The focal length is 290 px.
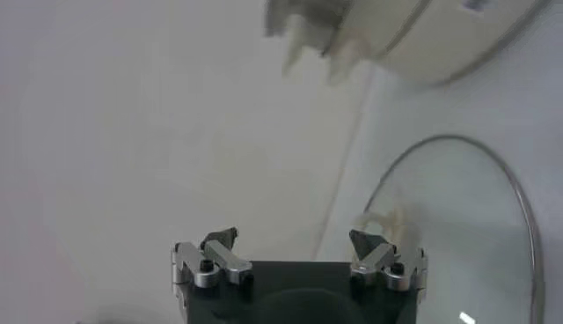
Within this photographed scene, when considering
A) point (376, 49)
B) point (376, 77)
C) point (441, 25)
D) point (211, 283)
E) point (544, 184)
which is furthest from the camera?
point (376, 77)

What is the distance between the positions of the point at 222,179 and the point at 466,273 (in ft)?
1.591

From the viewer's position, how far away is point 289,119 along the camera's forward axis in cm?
61.9

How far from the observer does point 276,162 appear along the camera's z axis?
2.053 feet

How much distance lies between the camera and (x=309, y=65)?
613 millimetres

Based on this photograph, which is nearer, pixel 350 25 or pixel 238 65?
pixel 350 25

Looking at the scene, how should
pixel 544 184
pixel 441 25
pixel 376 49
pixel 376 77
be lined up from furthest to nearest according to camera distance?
pixel 376 77
pixel 376 49
pixel 441 25
pixel 544 184

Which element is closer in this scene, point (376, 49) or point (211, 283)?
point (211, 283)

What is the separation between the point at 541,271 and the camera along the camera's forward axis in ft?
0.586

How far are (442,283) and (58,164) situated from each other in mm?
715

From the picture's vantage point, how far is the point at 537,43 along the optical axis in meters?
0.228

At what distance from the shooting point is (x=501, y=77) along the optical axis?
25.5cm

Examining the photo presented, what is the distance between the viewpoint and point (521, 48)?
0.243 meters

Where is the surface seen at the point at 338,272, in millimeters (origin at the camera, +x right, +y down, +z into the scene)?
(31, 60, 160)

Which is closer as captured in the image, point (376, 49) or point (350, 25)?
point (350, 25)

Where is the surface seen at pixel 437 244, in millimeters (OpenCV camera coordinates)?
(147, 77, 273)

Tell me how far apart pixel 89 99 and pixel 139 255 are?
349mm

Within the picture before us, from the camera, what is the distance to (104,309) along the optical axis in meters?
0.635

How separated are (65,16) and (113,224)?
439 millimetres

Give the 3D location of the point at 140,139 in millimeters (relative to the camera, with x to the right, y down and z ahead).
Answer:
(-302, -50, 610)

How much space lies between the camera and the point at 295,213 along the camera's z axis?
636mm

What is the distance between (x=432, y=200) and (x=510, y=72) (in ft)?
0.439

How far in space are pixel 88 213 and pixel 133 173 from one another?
13.1cm
